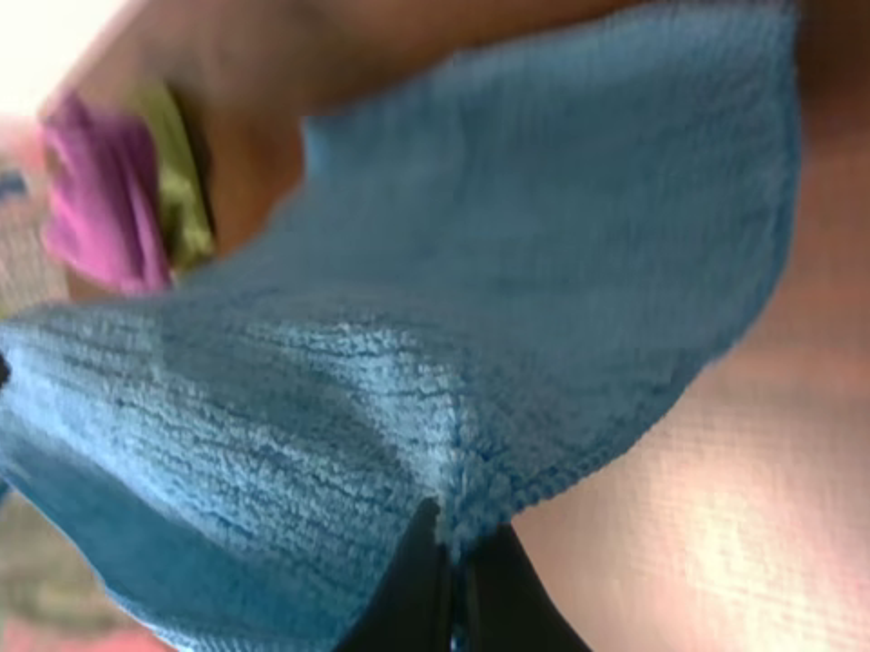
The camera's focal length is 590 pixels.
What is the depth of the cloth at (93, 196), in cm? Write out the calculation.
Real size ~ 9.1 cm
Opposite edges: (51, 201), (159, 189)
Size in pixels = sqrt((159 - 51)**2 + (201 - 189)**2) = 109 px
Depth = focal length * real size / size in pixels = 590 * 9.1 / 109 = 49.3 cm
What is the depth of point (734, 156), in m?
0.21
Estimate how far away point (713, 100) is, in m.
0.21
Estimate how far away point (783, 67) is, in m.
0.20
